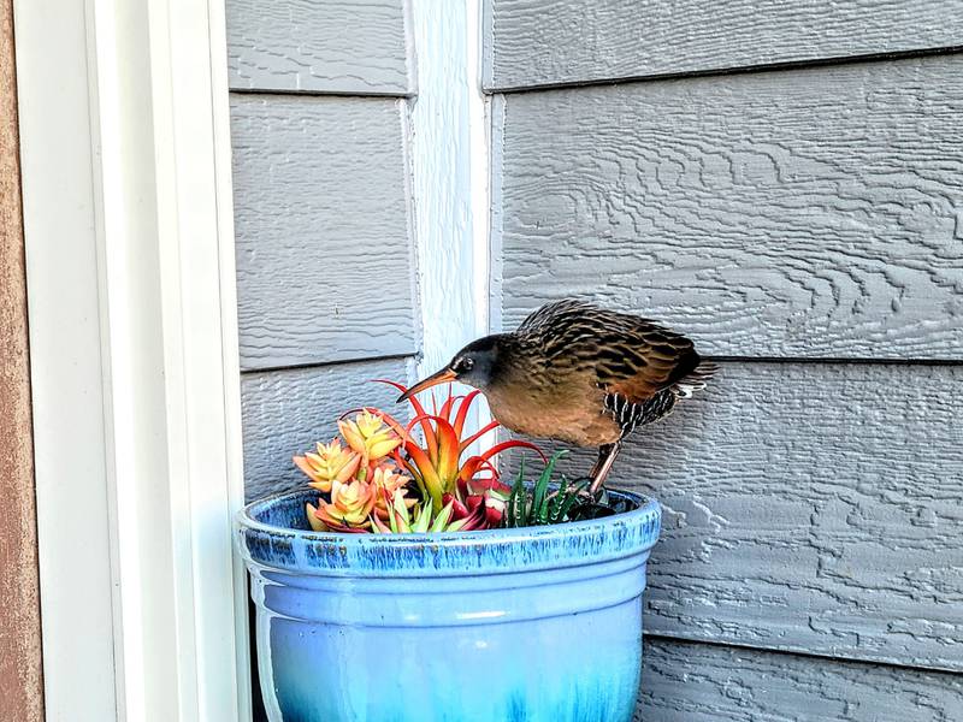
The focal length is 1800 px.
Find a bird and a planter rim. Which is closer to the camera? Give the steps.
Bird: at (579, 376), depth ≈ 124.2 cm
Planter rim: at (442, 544), depth ≈ 108.3 cm
Comparison: 108.3 < 124.2
Closer to the camera: planter rim
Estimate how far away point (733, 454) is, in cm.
124.1
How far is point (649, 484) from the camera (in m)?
1.28
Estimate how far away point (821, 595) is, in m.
1.21
